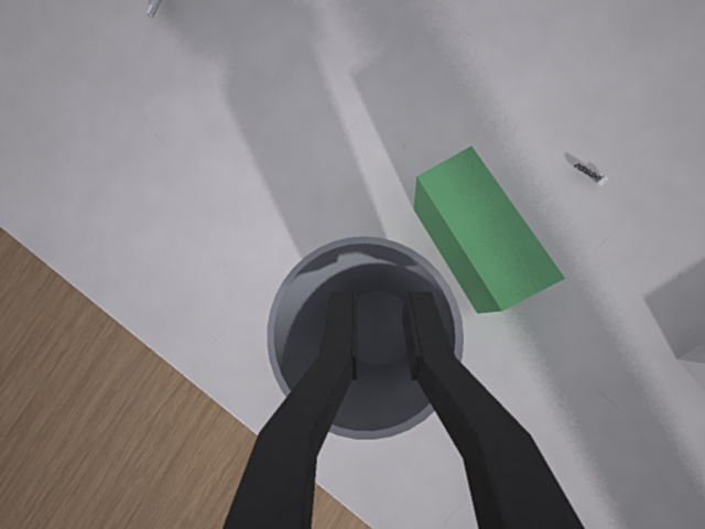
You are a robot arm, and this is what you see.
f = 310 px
Find the distance between the bolt at (590, 173) and the camera. No need to be exact. Say it as you would aloud.
Twenty centimetres
distance camera the block at (481, 234)
No need to be exact. Say it as you would aloud.
Sixteen centimetres
the depth at the surface at (420, 14)? No need to be exact. Say it as you would aloud.
Twenty-five centimetres
In this image, which is closer: the surface at (603, 303) or the surface at (251, 6)?
The surface at (603, 303)
For this image, is the cup at (380, 330) less than 10 centimetres away from the camera?
Nope
Depth to the surface at (404, 3), please. No need to be exact. Say it as you would aloud.
Twenty-six centimetres
Depth check: is the surface at (693, 93) in front of the surface at (20, 147) from the camera's point of view?
Yep
